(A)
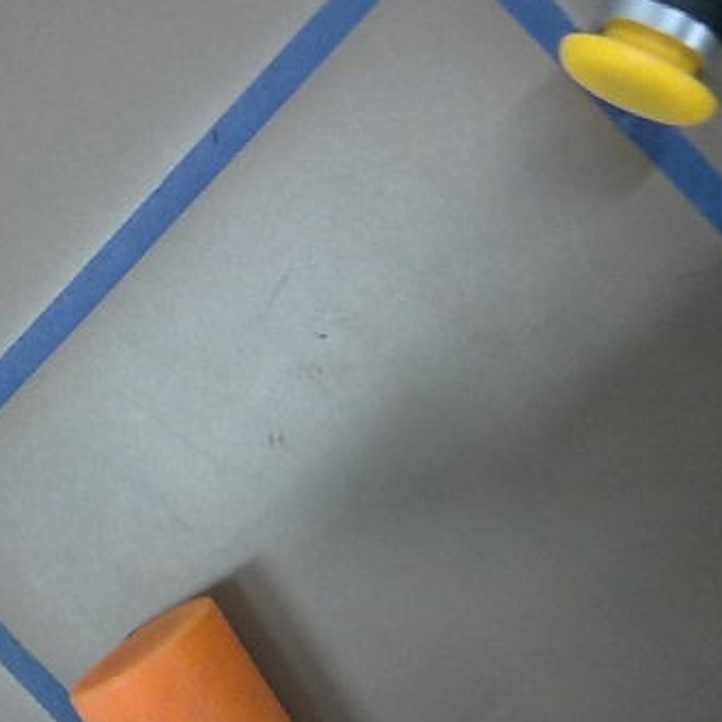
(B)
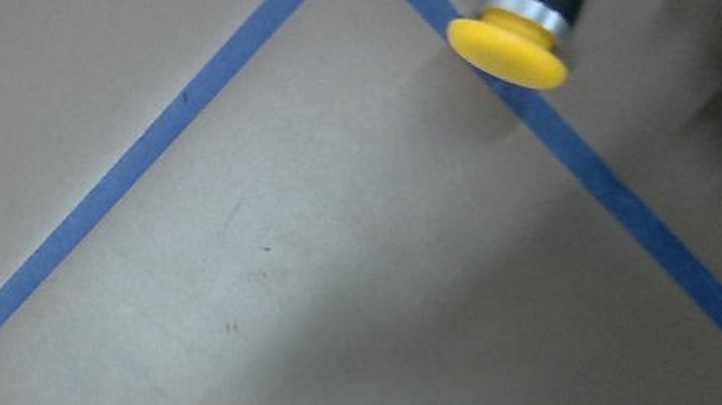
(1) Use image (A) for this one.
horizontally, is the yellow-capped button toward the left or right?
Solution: Right.
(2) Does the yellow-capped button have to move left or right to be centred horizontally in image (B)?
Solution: Left.
